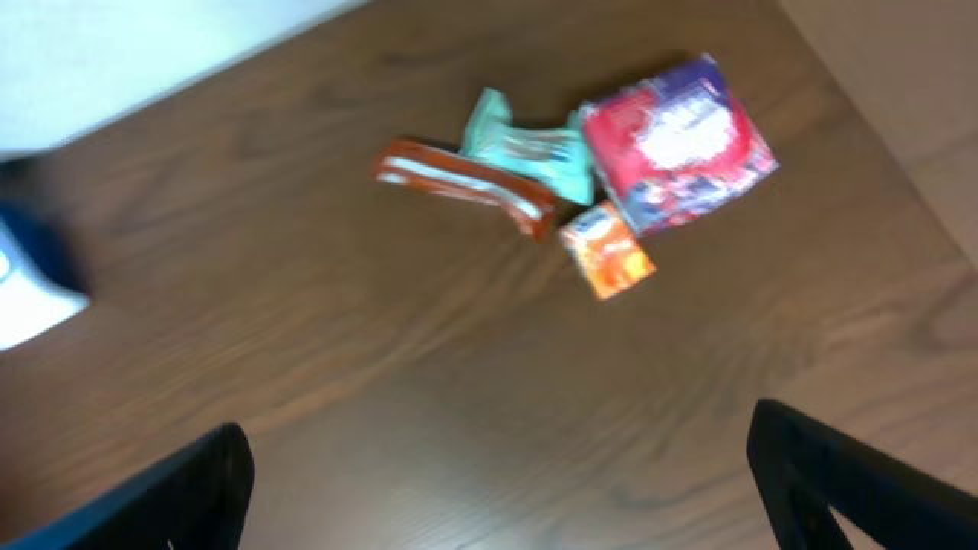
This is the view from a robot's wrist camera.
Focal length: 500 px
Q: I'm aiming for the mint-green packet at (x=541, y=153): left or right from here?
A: Right.
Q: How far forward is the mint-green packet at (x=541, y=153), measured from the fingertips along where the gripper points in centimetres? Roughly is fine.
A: Approximately 37 centimeters.
